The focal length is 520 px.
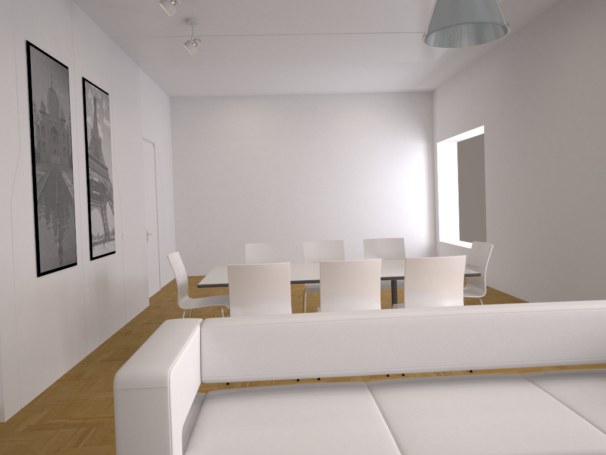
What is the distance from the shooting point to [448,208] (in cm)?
1033

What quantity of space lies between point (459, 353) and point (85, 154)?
4.10 metres

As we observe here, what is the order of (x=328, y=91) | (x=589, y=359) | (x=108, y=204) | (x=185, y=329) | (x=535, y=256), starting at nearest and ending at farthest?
(x=185, y=329) → (x=589, y=359) → (x=108, y=204) → (x=535, y=256) → (x=328, y=91)

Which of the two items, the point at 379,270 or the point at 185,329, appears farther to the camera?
the point at 379,270

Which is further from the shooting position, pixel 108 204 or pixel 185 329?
pixel 108 204

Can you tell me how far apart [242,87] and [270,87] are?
500 mm

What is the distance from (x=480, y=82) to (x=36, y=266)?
670 cm

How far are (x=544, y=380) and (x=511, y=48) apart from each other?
18.6 ft

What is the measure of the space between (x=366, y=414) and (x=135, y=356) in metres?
0.92

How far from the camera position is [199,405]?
7.59ft

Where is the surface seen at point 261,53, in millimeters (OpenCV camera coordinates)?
(-540, -2114, 6791)

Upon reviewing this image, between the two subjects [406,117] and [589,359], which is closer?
[589,359]

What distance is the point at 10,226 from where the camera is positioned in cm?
361

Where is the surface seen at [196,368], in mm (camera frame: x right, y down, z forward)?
(-444, 630, 2182)

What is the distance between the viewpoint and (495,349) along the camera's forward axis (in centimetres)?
236

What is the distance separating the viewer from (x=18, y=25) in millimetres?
3823

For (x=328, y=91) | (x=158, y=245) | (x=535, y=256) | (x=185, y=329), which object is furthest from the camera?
(x=328, y=91)

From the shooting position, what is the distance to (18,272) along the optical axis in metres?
3.70

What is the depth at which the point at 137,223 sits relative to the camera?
22.6ft

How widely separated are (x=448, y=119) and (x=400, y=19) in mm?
4179

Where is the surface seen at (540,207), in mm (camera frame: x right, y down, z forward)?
(2873, -107, 6344)

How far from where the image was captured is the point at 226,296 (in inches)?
201

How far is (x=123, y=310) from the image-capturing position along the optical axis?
617 centimetres
